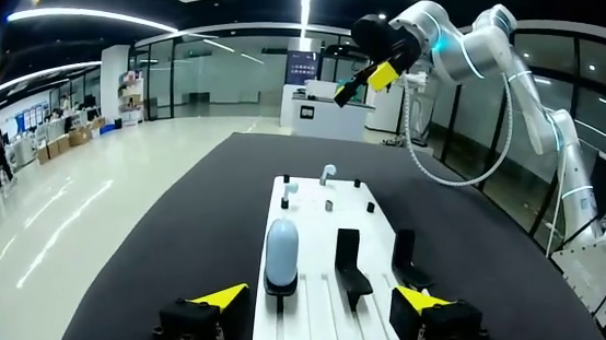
* **estimated width of the case (cm):** 2
* **measured depth of the case (cm):** 16
